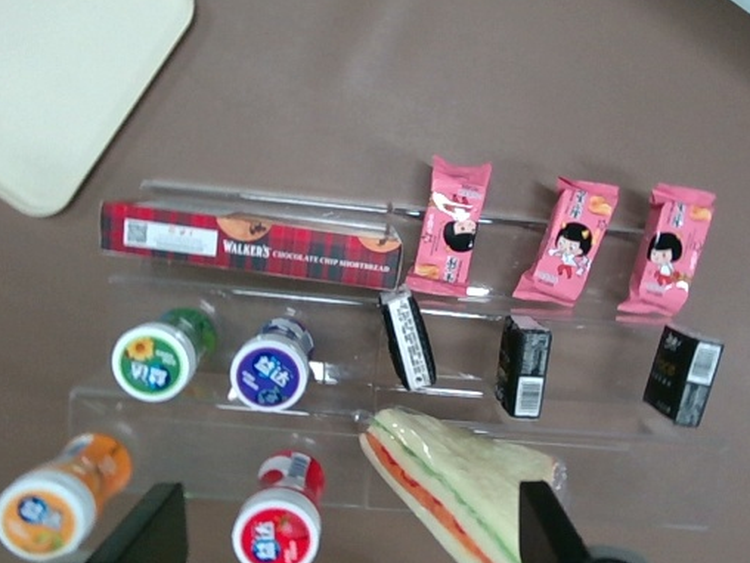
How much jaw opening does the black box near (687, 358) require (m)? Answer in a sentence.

To grasp the black box near (687, 358), the gripper must open about 0.047 m.

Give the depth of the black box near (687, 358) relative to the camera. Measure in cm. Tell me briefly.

The black box near (687, 358) sits 45.3 cm from the camera.

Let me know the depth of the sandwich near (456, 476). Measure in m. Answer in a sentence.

The camera is separated from the sandwich near (456, 476) by 0.377 m.

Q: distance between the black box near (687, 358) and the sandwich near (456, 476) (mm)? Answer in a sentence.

The actual distance between the black box near (687, 358) and the sandwich near (456, 476) is close to 219 mm.

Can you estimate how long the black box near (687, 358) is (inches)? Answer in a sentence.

The span of the black box near (687, 358) along its longest direction is 2.8 in.

